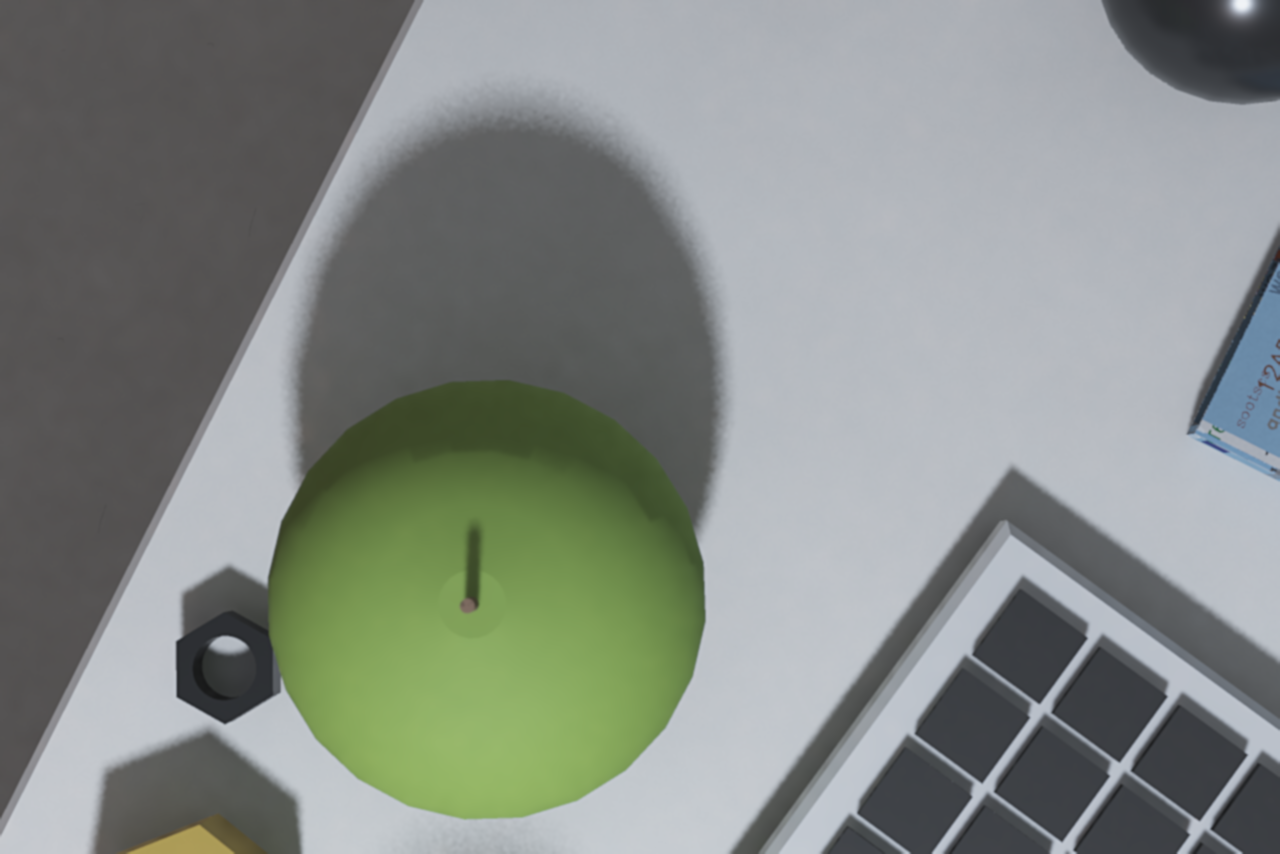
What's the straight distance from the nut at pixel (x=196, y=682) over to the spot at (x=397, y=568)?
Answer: 8.2 centimetres
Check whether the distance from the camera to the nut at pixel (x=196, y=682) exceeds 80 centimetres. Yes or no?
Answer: No
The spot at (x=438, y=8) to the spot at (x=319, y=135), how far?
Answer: 78.1 centimetres
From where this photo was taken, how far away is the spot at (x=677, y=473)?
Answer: 50.4 centimetres
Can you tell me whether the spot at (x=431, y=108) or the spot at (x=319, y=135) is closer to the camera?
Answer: The spot at (x=431, y=108)
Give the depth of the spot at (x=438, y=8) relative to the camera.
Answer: 50.8 centimetres
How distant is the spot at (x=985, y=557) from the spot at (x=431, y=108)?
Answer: 14.3 centimetres
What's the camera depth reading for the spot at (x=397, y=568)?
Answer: 43.0 centimetres
